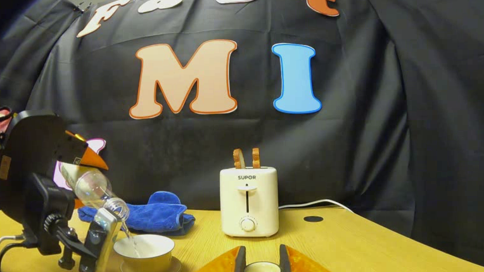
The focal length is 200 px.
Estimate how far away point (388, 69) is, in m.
0.626
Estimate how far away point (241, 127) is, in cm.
65.3
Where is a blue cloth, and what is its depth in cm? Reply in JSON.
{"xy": [159, 217], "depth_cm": 41.4}
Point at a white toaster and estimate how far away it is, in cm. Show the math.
Position in the image: (249, 185)
Edge pixels: (220, 202), (277, 200)
Span in pixels = √((277 − 220)² + (202 − 200)²) = 57 px
Physical span ≈ 12.4 cm
Depth = focal length × physical span ÷ span in pixels = 200 × 12.4 ÷ 57 = 43.5 cm
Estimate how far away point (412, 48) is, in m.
0.519
